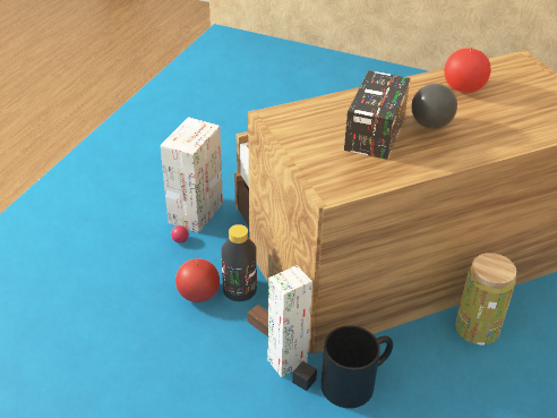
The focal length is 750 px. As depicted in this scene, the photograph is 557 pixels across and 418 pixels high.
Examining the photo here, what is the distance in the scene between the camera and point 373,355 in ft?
3.585

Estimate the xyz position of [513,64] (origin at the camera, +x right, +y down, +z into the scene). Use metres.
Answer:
(0.399, -0.246, 1.273)

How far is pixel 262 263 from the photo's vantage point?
1.282 m

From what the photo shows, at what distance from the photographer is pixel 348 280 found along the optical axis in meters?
1.085

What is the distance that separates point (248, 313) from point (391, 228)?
286mm

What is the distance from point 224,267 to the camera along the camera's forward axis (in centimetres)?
120.9

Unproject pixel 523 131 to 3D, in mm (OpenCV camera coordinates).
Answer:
(365, -115, 1117)

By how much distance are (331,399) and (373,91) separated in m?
0.449

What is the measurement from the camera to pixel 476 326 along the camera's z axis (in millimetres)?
1154

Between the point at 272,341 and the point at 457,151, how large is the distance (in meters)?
0.387

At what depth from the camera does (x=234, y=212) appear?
1418 millimetres

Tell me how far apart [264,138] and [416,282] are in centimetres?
32.3

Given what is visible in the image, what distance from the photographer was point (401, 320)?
1205 millimetres

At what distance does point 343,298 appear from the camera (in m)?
1.107

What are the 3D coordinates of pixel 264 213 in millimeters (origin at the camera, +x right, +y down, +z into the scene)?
(-23, 7, 1199)

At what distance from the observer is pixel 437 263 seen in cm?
115.1
